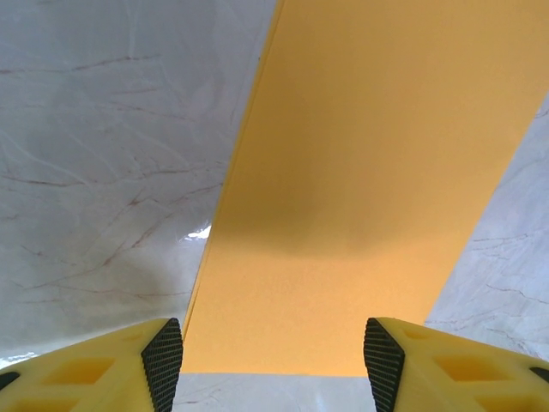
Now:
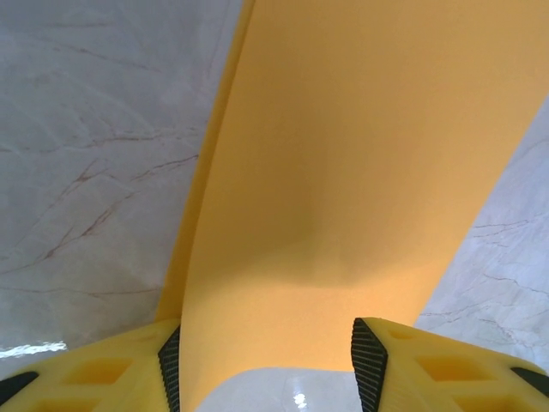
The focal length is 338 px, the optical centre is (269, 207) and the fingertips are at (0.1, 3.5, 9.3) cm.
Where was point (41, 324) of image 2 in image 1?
[98, 319]
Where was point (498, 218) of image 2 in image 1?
[496, 232]
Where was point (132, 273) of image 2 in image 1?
[169, 278]
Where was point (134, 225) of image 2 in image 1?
[171, 239]
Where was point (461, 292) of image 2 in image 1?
[465, 301]
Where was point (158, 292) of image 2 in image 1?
[189, 294]
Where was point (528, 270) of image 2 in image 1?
[534, 282]
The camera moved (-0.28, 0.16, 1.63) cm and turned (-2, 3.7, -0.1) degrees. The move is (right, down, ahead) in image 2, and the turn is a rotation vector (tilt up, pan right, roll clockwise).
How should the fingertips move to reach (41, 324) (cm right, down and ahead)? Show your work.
In image 1: (98, 319)
Lens distortion: small
Without the rotation = (98, 319) rotated by (2, -3.7, 0.1) degrees = (72, 309)
Shift in x = 72 - 41 = 31 px
Pixels from centre = 72 - 269 = -197 px
Depth = (focal length × move right - pixels from centre × move ahead) / shift = (338 × (-0.28) - (-197) × 1.63) / 31 = (-94.64 - (-321.11)) / 31 = 226.47 / 31 = 7.3 cm
Right of the camera = (x - centre x) × depth / focal length = (41 - 269) × 7.3 / 338 = -4.9 cm
Down from the camera = (y - centre y) × depth / focal length = (324 - 207) × 7.3 / 338 = 2.5 cm
Offset = (right, down, depth) - fingertips = (-4.9, 2.5, 7.3) - (0.1, 3.5, 9.3) = (-5.0, -1.0, -2.0) cm
Would the fingertips close on that exact spot? no
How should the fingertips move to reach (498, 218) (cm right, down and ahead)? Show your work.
In image 1: (496, 232)
Lens distortion: small
Without the rotation = (496, 232) rotated by (2, -3.7, 0.1) degrees = (465, 220)
Shift in x = 465 - 498 = -33 px
Pixels from centre = 465 - 269 = 196 px
Depth = (focal length × move right - pixels from centre × move ahead) / shift = (338 × (-0.28) - 196 × 1.63) / (-33) = (-94.64 - 319.48) / (-33) = -414.12 / (-33) = 12.5 cm
Right of the camera = (x - centre x) × depth / focal length = (498 - 269) × 12.5 / 338 = 8.5 cm
Down from the camera = (y - centre y) × depth / focal length = (218 - 207) × 12.5 / 338 = 0.4 cm
Offset = (right, down, depth) - fingertips = (8.5, 0.4, 12.5) - (0.1, 3.5, 9.3) = (8.4, -3.1, 3.2) cm
Would the fingertips close on that exact spot? no
